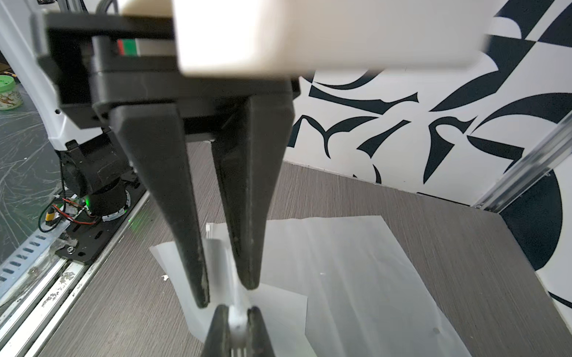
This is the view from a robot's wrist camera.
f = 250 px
Q: Depth reading at point x=302, y=260?
A: 41.5 centimetres
Q: Could you work out the distance between point x=302, y=260 and point x=433, y=311?
A: 20.0 centimetres
Q: is point x=69, y=136 more distant from the lens than point x=14, y=240
A: nope
Q: Distance of point x=485, y=127 relative to point x=87, y=32?
A: 67.3 centimetres
Q: Give an estimate of the distance between point x=69, y=136 and point x=14, y=240.
A: 20.3 centimetres
